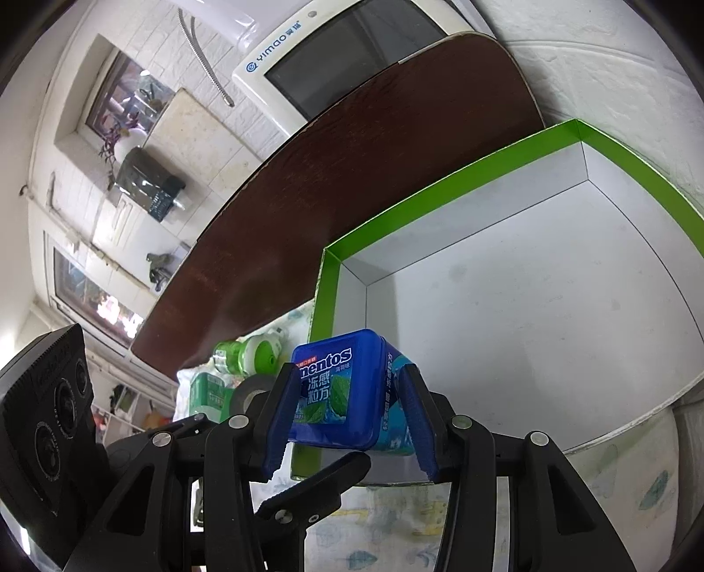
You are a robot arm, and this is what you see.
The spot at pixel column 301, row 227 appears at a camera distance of 24.5 centimeters.
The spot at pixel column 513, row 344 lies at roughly 15.1 centimeters from the camera.
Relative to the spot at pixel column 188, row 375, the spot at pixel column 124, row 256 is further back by 38.7 centimeters.
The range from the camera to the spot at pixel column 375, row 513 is 14.3 centimeters.
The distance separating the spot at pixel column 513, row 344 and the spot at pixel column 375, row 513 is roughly 14.7 centimeters.
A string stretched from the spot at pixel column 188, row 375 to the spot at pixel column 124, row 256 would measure 82.1 centimeters.
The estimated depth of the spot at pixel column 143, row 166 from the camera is 55.5 centimeters.
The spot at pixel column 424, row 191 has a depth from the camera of 19.9 centimeters.
